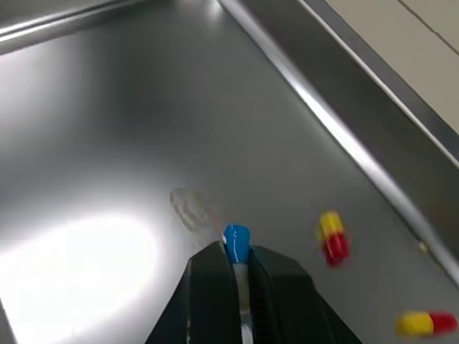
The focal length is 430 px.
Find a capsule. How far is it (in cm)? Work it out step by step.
Position in the image: (412, 325)
Endpoints: (396, 323), (458, 323)
Apparent size = 458 − 396 = 62 px
Actual size ≈ 2.4 cm
Depth = focal length × actual size / apparent size = 430 × 2.4 / 62 = 16.6 cm
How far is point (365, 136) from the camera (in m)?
0.193
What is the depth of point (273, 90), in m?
0.210
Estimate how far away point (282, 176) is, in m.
0.188
